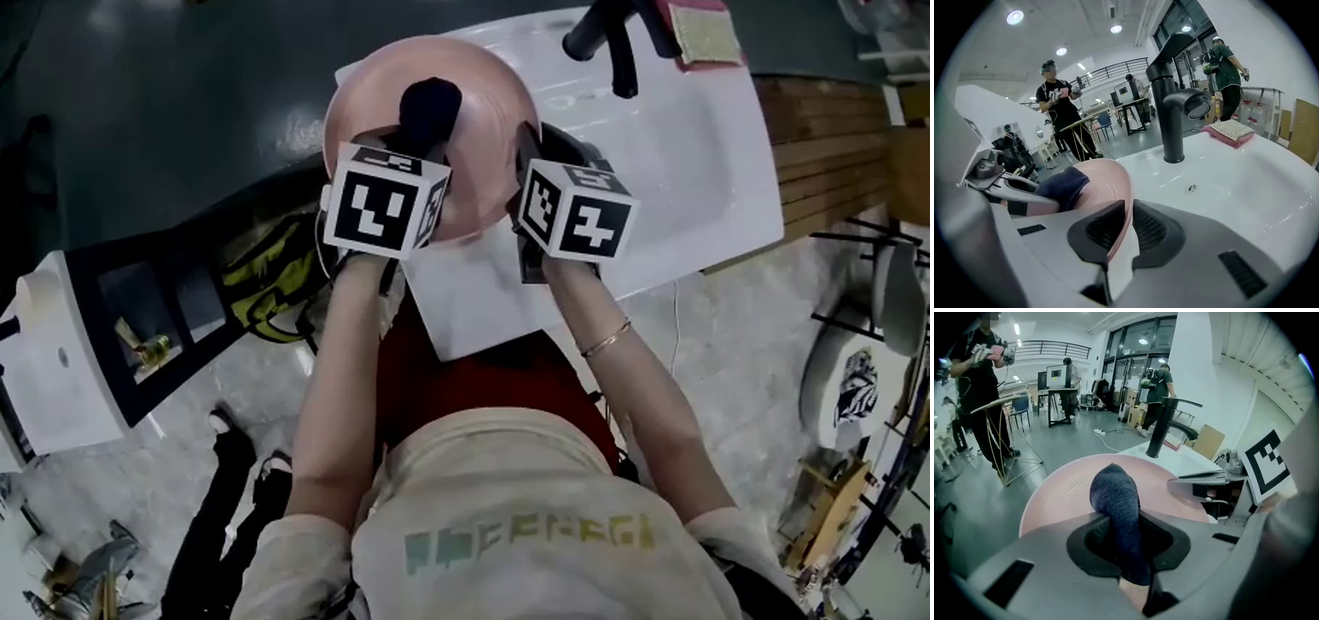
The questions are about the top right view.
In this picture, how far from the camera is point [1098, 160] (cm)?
Estimated at 19.2 centimeters.
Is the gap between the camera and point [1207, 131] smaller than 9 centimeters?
no
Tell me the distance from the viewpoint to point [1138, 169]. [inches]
It's 7.5 inches away.
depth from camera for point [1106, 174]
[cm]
I'd estimate 17.2 centimeters.
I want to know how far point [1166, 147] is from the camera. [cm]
Somewhere near 17.1 centimeters.
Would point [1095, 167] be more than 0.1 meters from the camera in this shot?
yes
